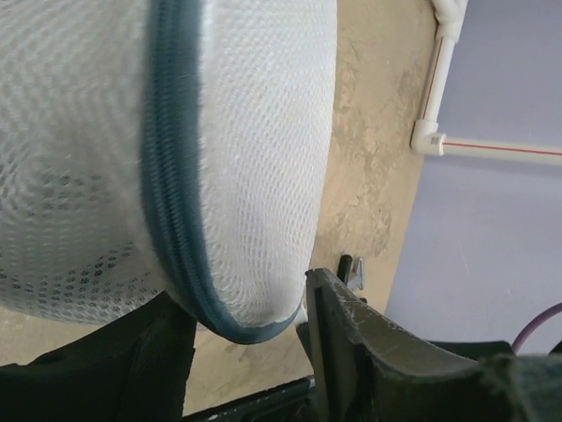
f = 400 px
(1) Which is closest to the camera between the point at x=431, y=35 and the point at x=294, y=384?
Solution: Between the point at x=431, y=35 and the point at x=294, y=384, the one more in the foreground is the point at x=294, y=384.
(2) What distance separates the point at x=355, y=205 from the camera?
Solution: The camera depth at the point at x=355, y=205 is 50.8 centimeters.
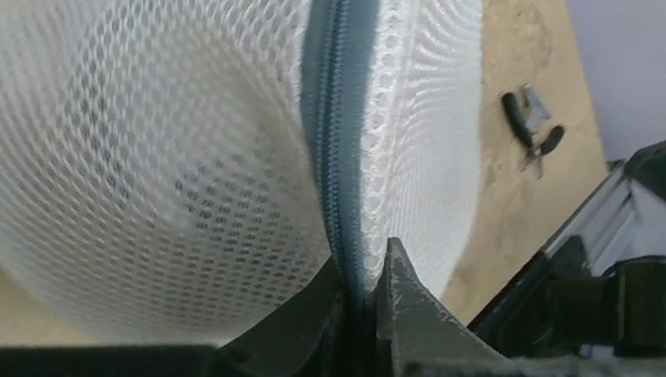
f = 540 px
(3) Which is closest to the camera between the point at x=626, y=92 and the point at x=232, y=353?
Solution: Between the point at x=626, y=92 and the point at x=232, y=353, the one more in the foreground is the point at x=232, y=353.
(4) What distance separates the point at x=162, y=13 from the camera?
Solution: The camera depth at the point at x=162, y=13 is 13.0 centimeters.
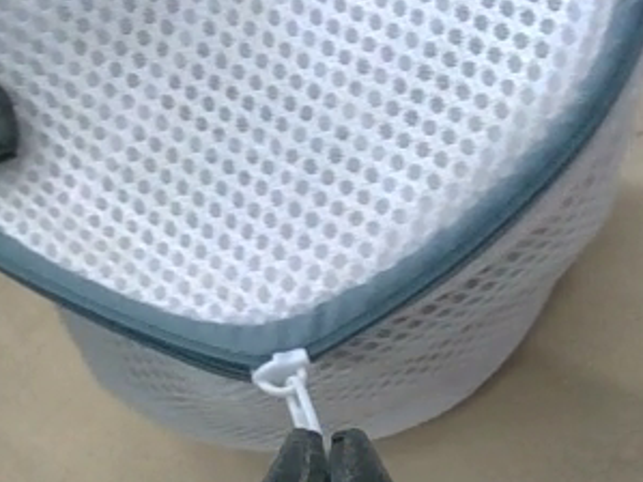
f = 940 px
(5) Which is closest to the camera between the point at x=605, y=351 and the point at x=127, y=84?
Solution: Between the point at x=605, y=351 and the point at x=127, y=84, the one more in the foreground is the point at x=127, y=84.
(6) What distance separates the point at x=130, y=248 from the camera?
Solution: The camera depth at the point at x=130, y=248 is 17.1 centimeters.
